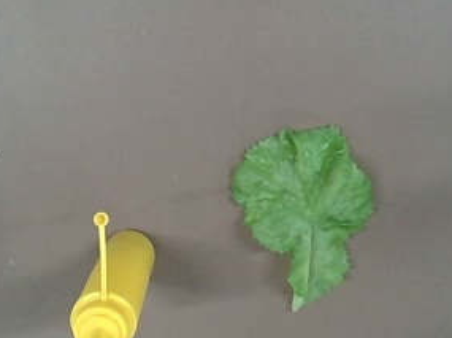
> To get the leaf onto the yellow squeeze bottle, is the required image direction down or up?
down
> Is the leaf skinnier than 200 millimetres?
yes
> To bring the yellow squeeze bottle to the leaf, is the motion to the right or to the left in the image?
right
> If someone dragged the leaf to the yellow squeeze bottle, would that drag bring the object closer to the camera or farther from it?
closer
